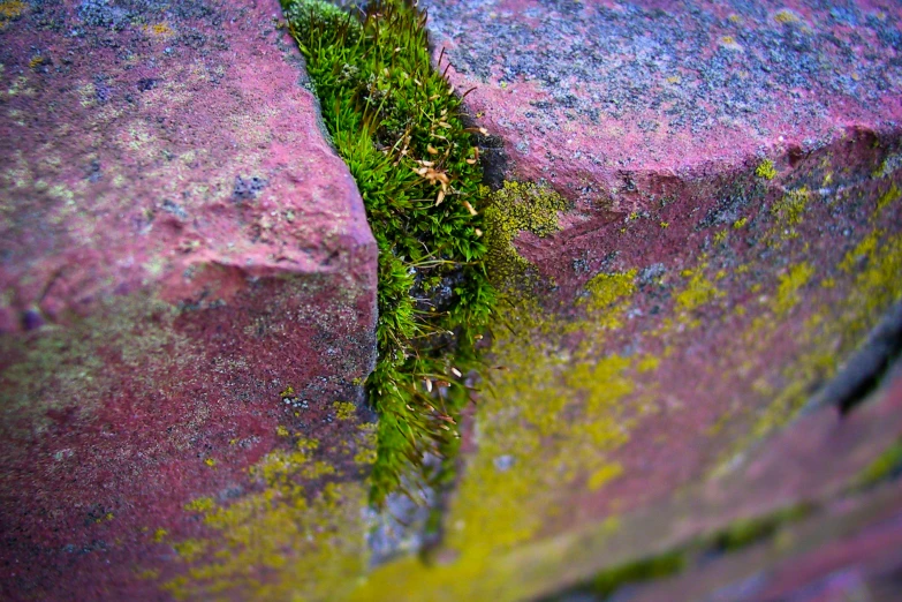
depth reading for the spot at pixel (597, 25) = 14 cm
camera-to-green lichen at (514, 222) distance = 13 cm
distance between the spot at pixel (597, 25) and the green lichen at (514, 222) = 4 cm
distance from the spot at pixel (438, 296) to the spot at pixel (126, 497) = 7 cm
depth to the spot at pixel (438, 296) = 13 cm
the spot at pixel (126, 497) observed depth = 13 cm
